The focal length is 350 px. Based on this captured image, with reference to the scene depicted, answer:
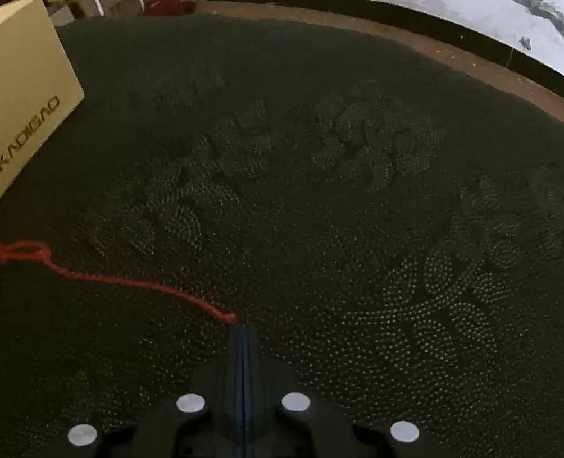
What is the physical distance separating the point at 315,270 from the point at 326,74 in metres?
0.171

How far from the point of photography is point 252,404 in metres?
0.078

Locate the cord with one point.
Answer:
[128, 282]

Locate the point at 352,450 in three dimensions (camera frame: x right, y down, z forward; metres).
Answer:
(0.016, 0.046, 0.061)

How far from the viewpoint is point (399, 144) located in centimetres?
21.6

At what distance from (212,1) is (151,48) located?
1428 millimetres

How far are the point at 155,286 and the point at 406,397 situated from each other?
0.438 feet

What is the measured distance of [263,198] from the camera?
19.2cm

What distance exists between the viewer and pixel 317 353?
14.8 cm

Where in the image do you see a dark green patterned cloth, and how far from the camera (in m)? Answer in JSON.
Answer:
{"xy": [353, 220], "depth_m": 0.185}

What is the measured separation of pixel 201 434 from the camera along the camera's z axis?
0.224 ft

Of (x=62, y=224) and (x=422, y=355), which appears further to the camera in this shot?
(x=62, y=224)

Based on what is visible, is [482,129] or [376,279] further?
[482,129]

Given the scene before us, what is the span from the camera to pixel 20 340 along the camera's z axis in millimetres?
143

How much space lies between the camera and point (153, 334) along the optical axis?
150 mm

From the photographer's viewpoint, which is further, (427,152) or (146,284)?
(427,152)

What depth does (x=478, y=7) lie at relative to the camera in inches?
38.95

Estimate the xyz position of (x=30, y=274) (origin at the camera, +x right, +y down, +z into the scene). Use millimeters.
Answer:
(-149, 26, 164)

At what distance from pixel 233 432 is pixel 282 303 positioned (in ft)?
0.304
